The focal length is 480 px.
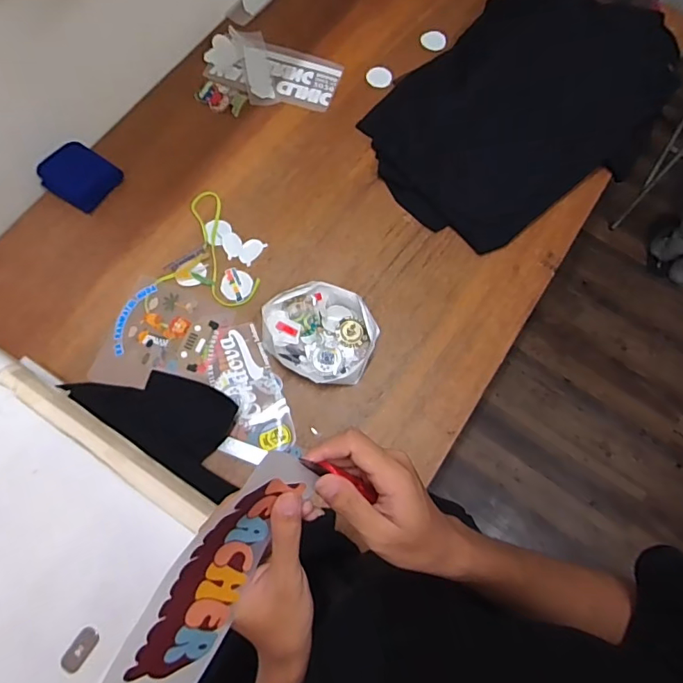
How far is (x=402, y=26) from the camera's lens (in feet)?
3.655

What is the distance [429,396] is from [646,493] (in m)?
1.201

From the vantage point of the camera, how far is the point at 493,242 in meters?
0.910

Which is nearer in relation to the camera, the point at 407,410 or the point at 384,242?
the point at 407,410

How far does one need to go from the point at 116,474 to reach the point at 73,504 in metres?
0.062

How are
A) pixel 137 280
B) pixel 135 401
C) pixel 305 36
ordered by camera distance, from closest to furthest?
pixel 135 401 → pixel 137 280 → pixel 305 36

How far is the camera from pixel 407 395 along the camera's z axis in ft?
2.771

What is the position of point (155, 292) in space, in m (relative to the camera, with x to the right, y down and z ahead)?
(-0.341, -0.089, 0.883)

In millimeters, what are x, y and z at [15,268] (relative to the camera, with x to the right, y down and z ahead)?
(-598, -134, 886)

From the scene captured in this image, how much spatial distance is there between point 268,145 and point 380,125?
23.2 cm

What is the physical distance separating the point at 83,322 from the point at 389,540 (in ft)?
2.459

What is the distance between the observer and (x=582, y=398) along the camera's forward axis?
1677 mm

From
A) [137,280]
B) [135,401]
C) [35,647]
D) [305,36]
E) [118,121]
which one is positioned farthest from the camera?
[305,36]

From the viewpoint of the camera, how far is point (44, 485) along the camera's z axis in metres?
0.616

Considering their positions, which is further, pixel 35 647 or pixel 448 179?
pixel 448 179

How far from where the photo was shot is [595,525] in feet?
5.109

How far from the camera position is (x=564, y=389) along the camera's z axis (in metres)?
1.678

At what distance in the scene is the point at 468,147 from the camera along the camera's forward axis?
87.1 centimetres

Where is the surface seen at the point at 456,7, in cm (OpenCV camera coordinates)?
(27.0, -78.5, 113.4)

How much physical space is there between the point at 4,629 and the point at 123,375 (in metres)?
0.382

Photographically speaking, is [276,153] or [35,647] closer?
[35,647]

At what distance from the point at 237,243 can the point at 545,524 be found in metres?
1.308

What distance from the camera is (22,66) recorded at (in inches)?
32.01
